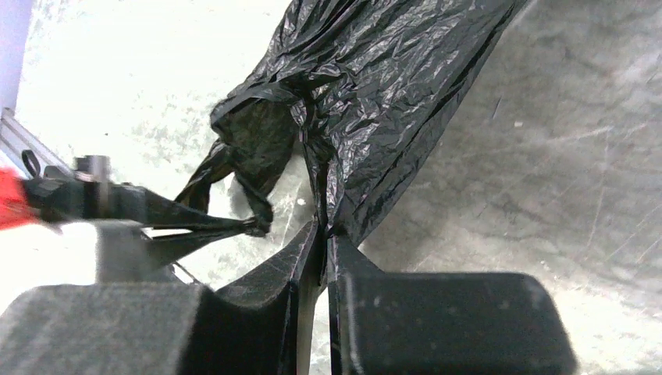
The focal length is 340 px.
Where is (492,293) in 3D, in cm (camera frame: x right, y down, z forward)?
(1.5, 1.0, 3.3)

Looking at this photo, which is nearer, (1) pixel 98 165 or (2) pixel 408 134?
(2) pixel 408 134

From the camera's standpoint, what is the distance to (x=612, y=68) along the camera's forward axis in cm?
18.8

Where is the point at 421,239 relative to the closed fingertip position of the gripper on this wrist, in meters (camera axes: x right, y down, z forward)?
(0.066, 0.019, 0.092)

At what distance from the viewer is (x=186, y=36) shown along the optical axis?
0.357 metres

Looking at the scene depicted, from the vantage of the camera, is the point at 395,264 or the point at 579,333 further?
the point at 395,264

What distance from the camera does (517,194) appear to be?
0.212 m

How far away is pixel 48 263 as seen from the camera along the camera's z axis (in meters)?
0.119

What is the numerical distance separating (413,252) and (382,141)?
12.7 cm

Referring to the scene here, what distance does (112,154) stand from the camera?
428 millimetres

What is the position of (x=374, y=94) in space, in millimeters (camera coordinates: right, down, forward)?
(16, -40, 150)

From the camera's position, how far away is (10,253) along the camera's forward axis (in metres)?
0.121

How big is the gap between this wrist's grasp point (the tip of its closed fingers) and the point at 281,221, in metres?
0.158

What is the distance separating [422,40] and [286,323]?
0.440ft

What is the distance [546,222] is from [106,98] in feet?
1.644

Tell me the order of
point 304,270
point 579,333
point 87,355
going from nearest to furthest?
point 87,355 < point 304,270 < point 579,333

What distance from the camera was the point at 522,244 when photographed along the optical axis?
8.30 inches

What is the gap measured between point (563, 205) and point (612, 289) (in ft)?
0.173

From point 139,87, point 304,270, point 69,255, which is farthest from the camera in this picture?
point 139,87

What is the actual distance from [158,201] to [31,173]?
492mm

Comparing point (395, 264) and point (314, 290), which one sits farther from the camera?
point (395, 264)

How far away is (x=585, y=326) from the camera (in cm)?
19.6

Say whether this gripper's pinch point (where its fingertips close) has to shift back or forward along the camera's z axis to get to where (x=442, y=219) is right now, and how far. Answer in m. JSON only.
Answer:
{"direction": "forward", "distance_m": 0.085}

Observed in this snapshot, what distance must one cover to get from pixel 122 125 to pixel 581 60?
1.520 feet

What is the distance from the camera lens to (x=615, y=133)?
0.617 feet

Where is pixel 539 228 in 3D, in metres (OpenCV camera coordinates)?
(0.124, 0.026, 0.206)

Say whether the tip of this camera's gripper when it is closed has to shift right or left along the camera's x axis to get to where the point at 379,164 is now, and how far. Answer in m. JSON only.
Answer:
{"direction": "right", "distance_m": 0.023}
